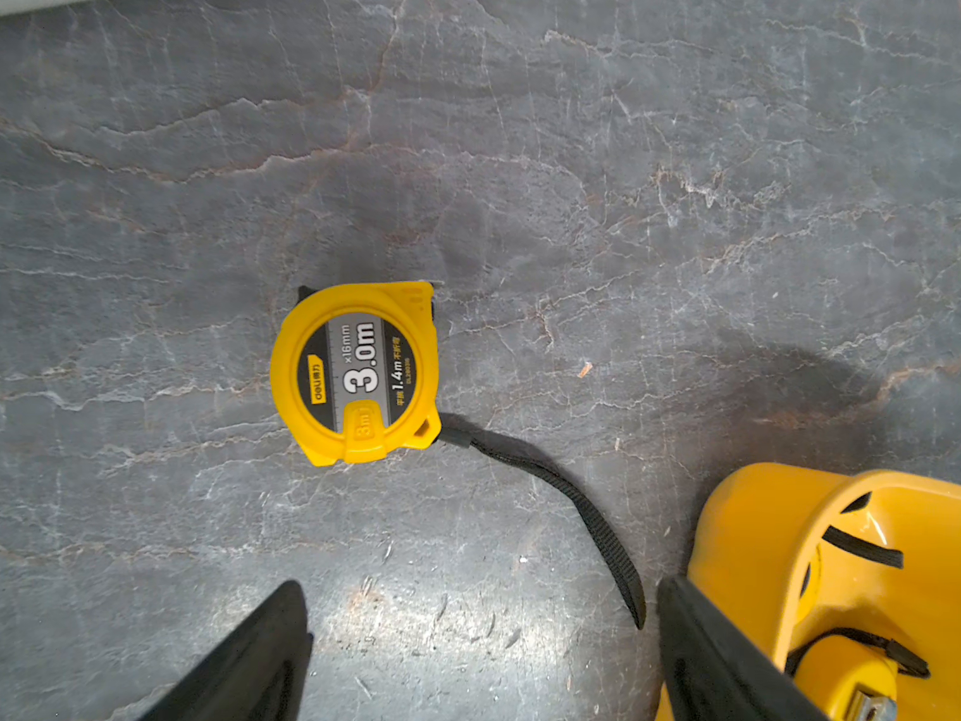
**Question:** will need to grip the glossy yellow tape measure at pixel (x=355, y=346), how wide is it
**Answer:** about 5.6 centimeters

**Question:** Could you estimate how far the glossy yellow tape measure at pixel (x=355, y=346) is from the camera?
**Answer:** about 14.7 centimeters

